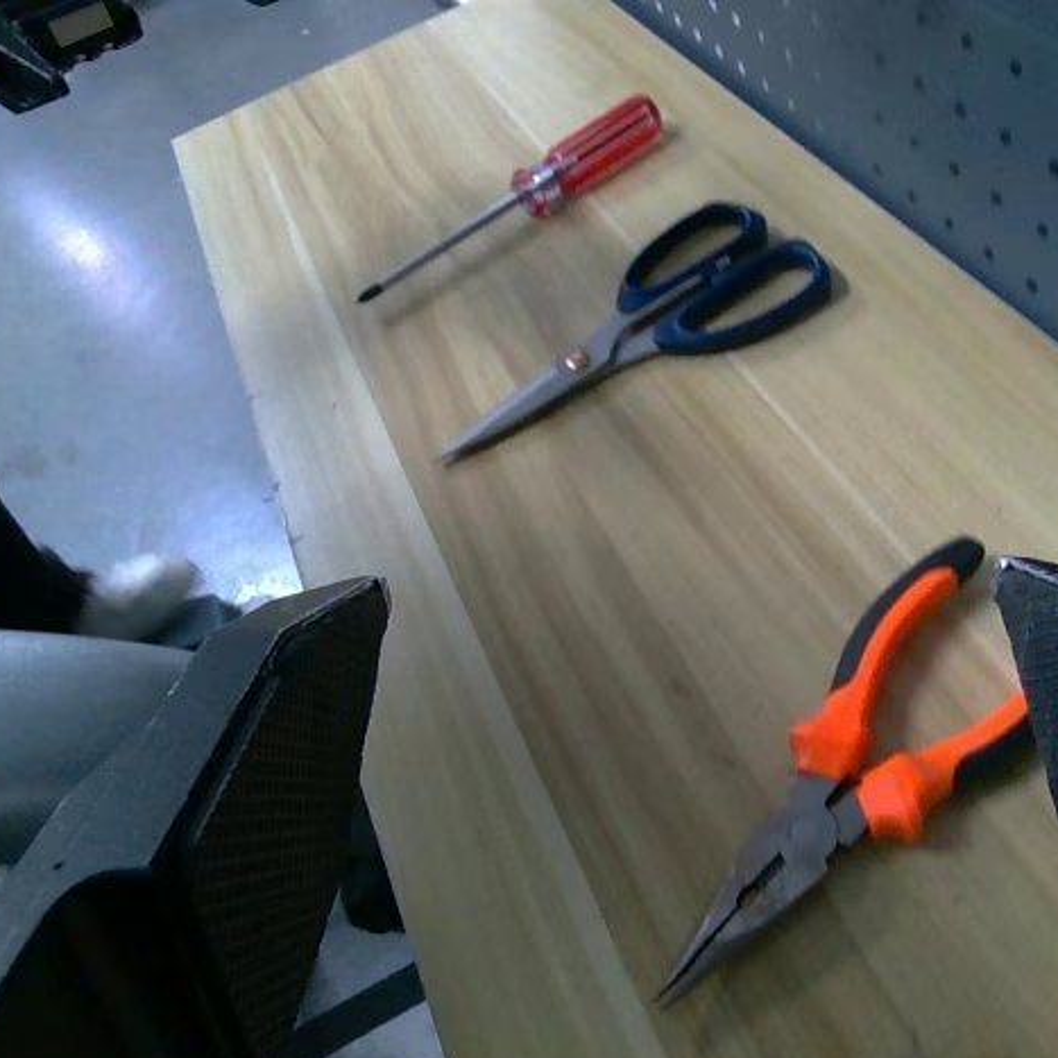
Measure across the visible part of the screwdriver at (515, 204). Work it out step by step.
Physical size ≈ 17.5 cm
Edge pixels: (365, 303), (657, 112)
Size in pixels = √((657 − 365)² + (303 − 112)²) = 349 px
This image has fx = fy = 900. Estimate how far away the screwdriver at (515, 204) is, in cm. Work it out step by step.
Depth = focal length × physical size ÷ size in pixels = 900 × 17.5 ÷ 349 = 45.1 cm
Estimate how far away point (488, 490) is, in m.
0.342
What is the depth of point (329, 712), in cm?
8.3
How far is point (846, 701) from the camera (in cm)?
25.5
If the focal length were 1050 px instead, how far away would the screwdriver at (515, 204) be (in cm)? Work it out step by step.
Depth = focal length × physical size ÷ size in pixels = 1050 × 17.5 ÷ 349 = 52.7 cm
